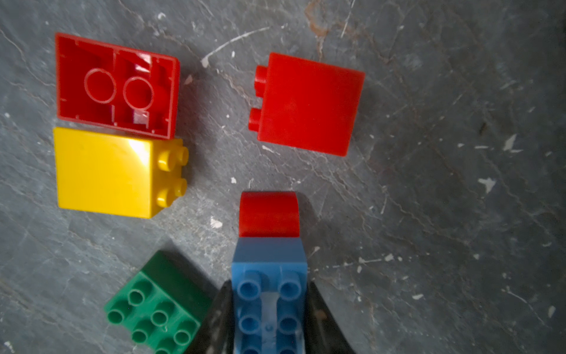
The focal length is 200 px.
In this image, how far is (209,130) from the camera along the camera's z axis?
0.359 ft

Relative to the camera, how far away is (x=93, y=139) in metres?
0.078

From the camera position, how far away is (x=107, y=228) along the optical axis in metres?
0.118

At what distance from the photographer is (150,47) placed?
0.330 ft

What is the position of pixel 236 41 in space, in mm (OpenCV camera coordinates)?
(-19, -65, 101)

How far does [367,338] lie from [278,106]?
0.161m

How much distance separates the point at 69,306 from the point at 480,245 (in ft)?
0.887

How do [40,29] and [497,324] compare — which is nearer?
[40,29]

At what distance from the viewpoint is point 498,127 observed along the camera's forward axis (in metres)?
0.115

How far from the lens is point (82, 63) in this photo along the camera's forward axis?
0.084 metres

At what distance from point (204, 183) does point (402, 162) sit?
11.8 cm

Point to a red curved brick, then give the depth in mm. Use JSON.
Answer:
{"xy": [268, 214], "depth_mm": 101}

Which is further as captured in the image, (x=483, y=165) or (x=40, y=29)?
(x=483, y=165)

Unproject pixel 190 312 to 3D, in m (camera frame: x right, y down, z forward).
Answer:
(-0.046, 0.071, 0.111)

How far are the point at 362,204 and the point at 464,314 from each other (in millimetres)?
113

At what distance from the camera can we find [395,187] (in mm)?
120

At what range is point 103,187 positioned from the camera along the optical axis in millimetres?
82

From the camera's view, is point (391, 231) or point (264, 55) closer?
point (264, 55)

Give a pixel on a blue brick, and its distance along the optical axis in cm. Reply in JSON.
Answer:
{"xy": [268, 264], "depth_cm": 8.0}
